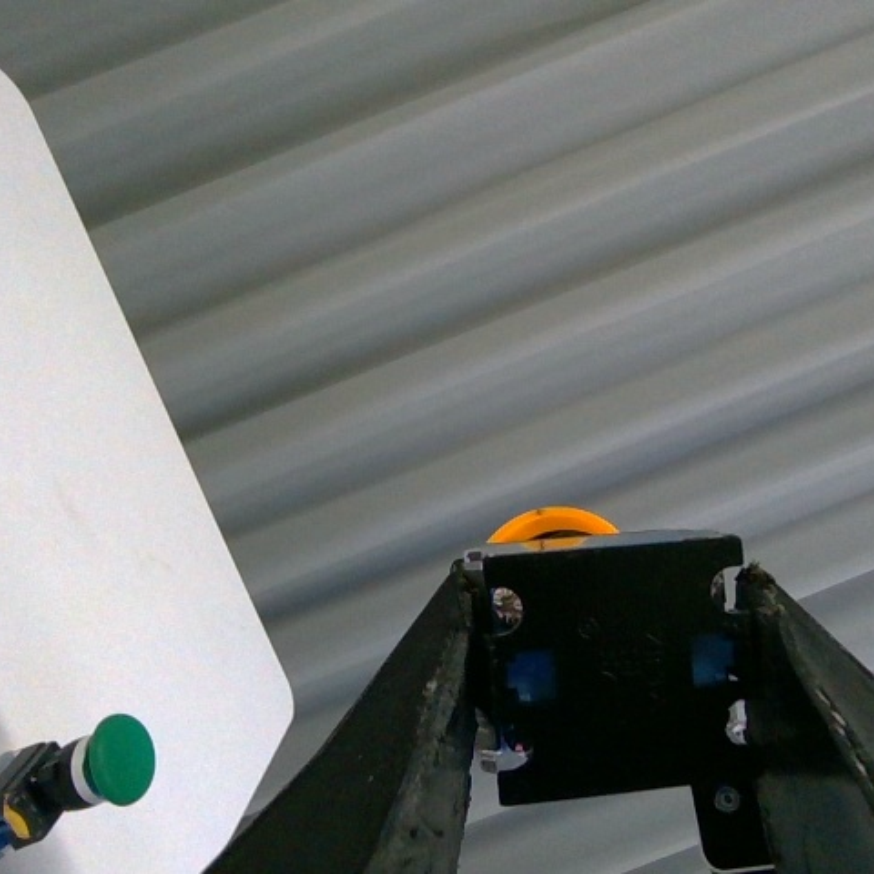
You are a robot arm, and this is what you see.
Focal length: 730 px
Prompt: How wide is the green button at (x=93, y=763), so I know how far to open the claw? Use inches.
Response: My estimate is 1.3 in.

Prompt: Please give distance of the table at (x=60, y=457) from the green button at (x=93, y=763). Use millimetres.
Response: The distance is about 274 mm.

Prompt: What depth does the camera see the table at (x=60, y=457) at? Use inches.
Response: The depth is 19.8 in.

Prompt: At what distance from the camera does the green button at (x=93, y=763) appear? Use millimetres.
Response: The camera is 308 mm from the green button at (x=93, y=763).

